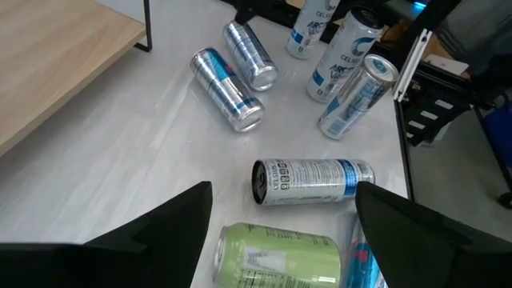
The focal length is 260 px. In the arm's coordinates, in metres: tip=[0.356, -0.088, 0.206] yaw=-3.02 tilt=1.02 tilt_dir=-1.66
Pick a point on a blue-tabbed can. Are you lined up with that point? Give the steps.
Blue-tabbed can: pixel (363, 276)
Spot straight below the gripper: (206, 279)
Error right in the image ≈ 0.169 m
Error up in the image ≈ 0.004 m
Image right, in the arm's axes = (cos(yaw), sin(yaw)) = (cos(-3.02), sin(-3.02)) = (-0.993, -0.121)
Image up, in the arm's axes = (-sin(yaw), cos(yaw)) = (0.121, -0.993)
Move = error right × image right + error up × image up = 0.169 × (-0.993, -0.121) + 0.004 × (0.121, -0.993) = (-0.167, -0.024) m
Goal = tip + move = (0.356, -0.088) + (-0.167, -0.024) = (0.189, -0.112) m
Distance to move = √((-0.167)² + (-0.024)²) = 0.169 m
Lined up (within 0.02 m)? 0.169 ≥ 0.02, so no
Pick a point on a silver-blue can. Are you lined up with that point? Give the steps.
Silver-blue can: pixel (242, 108)
Spot straight below the gripper: (206, 279)
Error right in the image ≈ 0.020 m
Error up in the image ≈ 0.210 m
Image right, in the arm's axes = (cos(yaw), sin(yaw)) = (cos(-3.02), sin(-3.02)) = (-0.993, -0.121)
Image up, in the arm's axes = (-sin(yaw), cos(yaw)) = (0.121, -0.993)
Move = error right × image right + error up × image up = 0.020 × (-0.993, -0.121) + 0.210 × (0.121, -0.993) = (0.006, -0.211) m
Goal = tip + move = (0.356, -0.088) + (0.006, -0.211) = (0.362, -0.299) m
Distance to move = √(0.006² + (-0.211)²) = 0.211 m
Lined up (within 0.02 m)? 0.211 ≥ 0.02, so no
